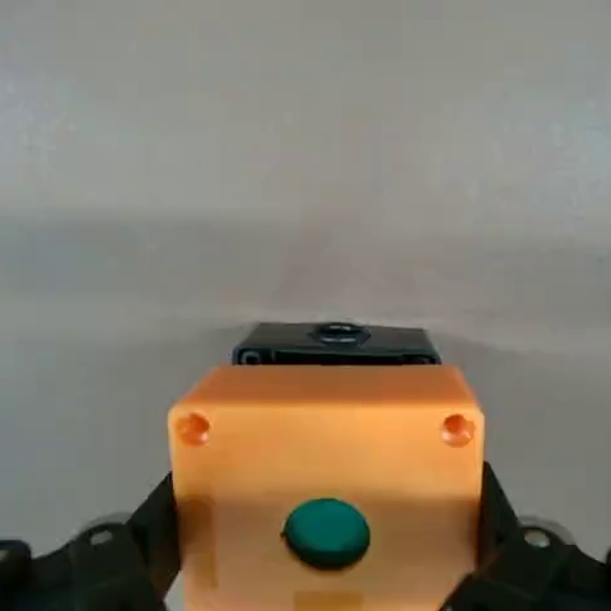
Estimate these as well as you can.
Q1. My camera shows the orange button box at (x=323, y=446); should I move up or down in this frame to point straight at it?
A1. up

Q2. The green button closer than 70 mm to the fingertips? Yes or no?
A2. yes

